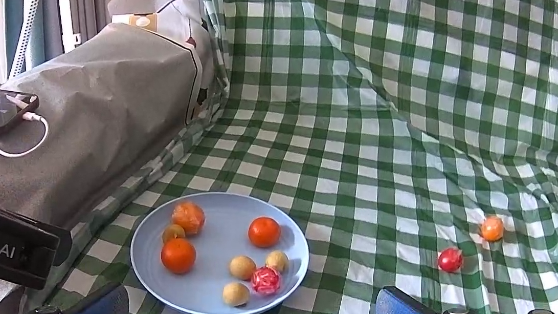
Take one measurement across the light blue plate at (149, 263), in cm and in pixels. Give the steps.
Physical size ≈ 19.8 cm
Edge pixels: (131, 242), (307, 270)
Size in the image = √((307 - 131)² + (270 - 242)²) = 178 px
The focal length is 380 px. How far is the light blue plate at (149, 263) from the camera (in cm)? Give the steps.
Depth = focal length · physical size / size in the image = 380 · 19.8 / 178 = 42.3 cm
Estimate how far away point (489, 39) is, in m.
0.61
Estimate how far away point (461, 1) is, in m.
0.60
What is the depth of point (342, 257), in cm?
45.5
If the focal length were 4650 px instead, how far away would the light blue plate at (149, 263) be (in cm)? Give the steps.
Depth = focal length · physical size / size in the image = 4650 · 19.8 / 178 = 517.2 cm
